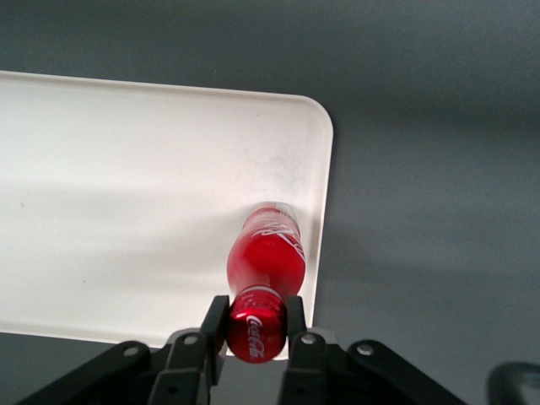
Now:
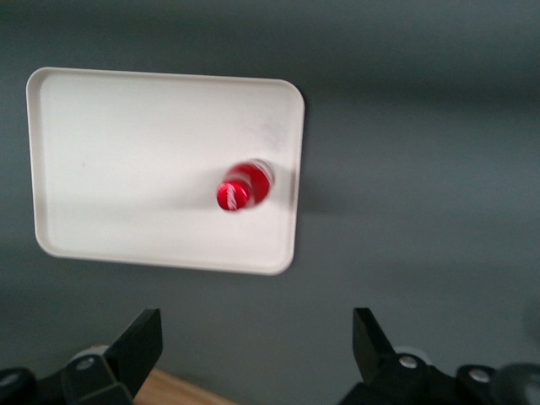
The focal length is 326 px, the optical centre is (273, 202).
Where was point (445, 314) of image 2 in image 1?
out of view
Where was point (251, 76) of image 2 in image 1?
[260, 89]
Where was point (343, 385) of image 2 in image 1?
out of view
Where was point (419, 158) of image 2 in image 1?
[488, 206]
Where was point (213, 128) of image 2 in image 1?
[204, 160]
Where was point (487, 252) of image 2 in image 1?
out of view
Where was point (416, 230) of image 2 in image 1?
[479, 303]
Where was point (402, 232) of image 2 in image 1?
[459, 305]
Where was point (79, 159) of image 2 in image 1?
[16, 198]
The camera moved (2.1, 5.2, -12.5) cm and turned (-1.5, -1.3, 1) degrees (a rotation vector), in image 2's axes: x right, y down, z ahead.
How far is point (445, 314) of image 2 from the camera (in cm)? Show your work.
Match in image 1: out of view, so can't triangulate
Estimated depth ≈ 47.4 cm
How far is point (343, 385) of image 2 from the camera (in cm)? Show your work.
Match in image 1: out of view, so can't triangulate
Estimated depth ≈ 50.1 cm
